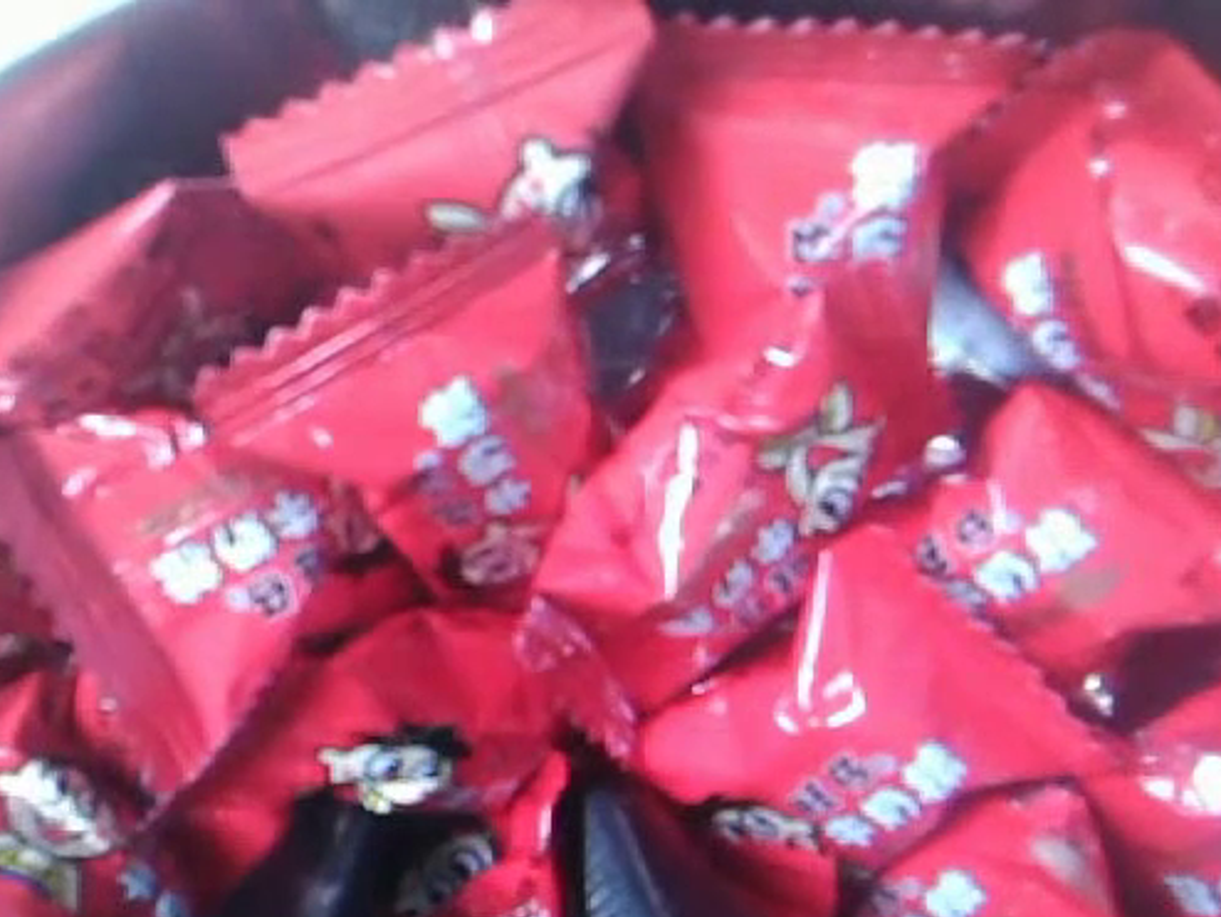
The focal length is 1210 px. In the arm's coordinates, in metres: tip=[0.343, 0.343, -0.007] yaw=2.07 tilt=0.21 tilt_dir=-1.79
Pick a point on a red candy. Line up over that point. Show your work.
Red candy: at (478, 129)
Where the gripper would land: (483, 864)
Error right in the picture ≈ 0.001 m
Error up in the picture ≈ 0.067 m
Picture right, in the arm's axes = (cos(yaw), sin(yaw)) = (cos(2.07), sin(2.07)) = (-0.479, 0.878)
Picture up, in the arm's axes = (-sin(yaw), cos(yaw)) = (-0.878, -0.479)
Move = error right × picture right + error up × picture up = 0.001 × (-0.479, 0.878) + 0.067 × (-0.878, -0.479) = (-0.059, -0.031) m
New position = tip + move = (0.343, 0.343) + (-0.059, -0.031) = (0.284, 0.312) m
Length of the move = √((-0.059)² + (-0.031)²) = 0.067 m
Lined up before moving (within 0.02 m)? 0.067 ≥ 0.02, so no
